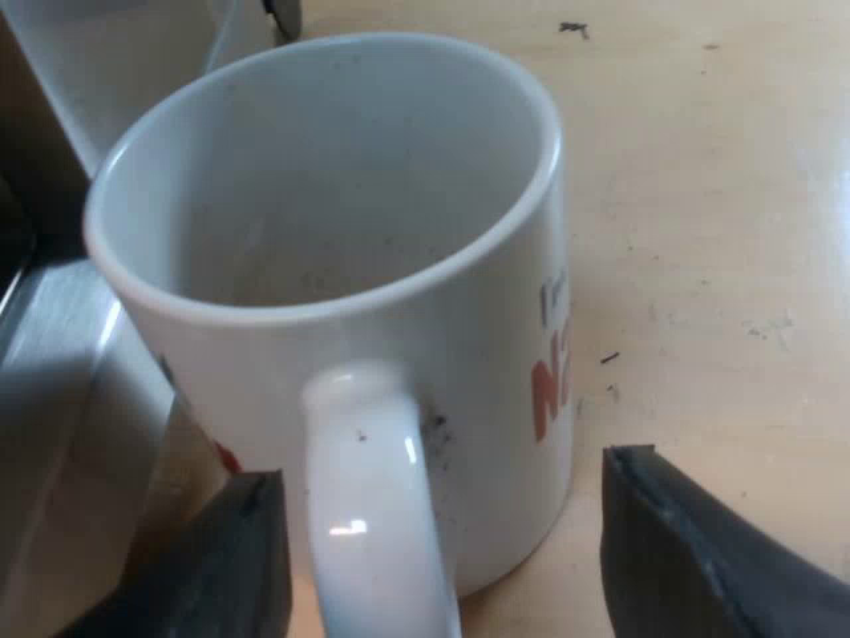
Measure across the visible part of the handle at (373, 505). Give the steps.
Actual size: about 1.6 cm
Endpoints: (308, 517), (429, 496)
Apparent size = sqrt((429 - 308)^2 + (517 - 496)^2) = 123 px
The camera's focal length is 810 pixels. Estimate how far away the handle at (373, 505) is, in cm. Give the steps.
Depth = focal length * actual size / apparent size = 810 * 1.6 / 123 = 10.5 cm
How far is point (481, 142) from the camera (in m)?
0.16
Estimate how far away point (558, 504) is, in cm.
18.9
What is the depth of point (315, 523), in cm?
10.6
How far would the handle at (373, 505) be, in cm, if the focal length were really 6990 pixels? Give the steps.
Depth = focal length * actual size / apparent size = 6990 * 1.6 / 123 = 90.9 cm
